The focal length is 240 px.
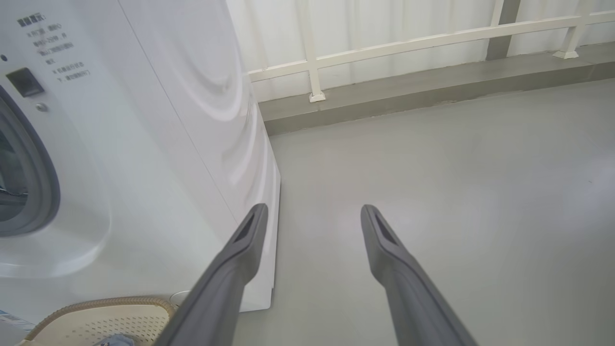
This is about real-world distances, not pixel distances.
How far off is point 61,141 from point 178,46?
0.524 feet

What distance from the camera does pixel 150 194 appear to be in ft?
0.833

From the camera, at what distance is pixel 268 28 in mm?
966

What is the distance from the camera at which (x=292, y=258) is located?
0.563 meters

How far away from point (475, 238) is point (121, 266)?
0.664 m

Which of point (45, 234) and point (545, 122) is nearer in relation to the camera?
point (45, 234)

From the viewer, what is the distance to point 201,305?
6.1cm

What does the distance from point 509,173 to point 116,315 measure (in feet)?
3.170

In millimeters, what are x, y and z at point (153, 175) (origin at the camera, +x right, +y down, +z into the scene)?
(-155, -16, 239)

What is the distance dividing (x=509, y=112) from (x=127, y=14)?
114.1 centimetres

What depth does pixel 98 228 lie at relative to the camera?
304mm

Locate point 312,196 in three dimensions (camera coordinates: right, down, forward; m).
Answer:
(0.019, 0.014, 0.717)

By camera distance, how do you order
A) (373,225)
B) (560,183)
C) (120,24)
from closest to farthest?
(373,225)
(120,24)
(560,183)

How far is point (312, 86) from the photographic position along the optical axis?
1.069 metres

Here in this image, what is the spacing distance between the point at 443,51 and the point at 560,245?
104.0 centimetres

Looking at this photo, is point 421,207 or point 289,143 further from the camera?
point 289,143

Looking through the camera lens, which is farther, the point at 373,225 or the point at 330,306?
the point at 330,306

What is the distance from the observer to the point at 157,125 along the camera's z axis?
21.9cm

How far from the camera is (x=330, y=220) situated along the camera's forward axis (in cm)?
63.2

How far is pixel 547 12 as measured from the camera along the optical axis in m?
0.912

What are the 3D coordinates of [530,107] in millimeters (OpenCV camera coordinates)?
(845, -318, 850)

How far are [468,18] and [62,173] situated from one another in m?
1.375

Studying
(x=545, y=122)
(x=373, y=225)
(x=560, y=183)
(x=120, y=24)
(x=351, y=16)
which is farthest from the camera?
(x=351, y=16)
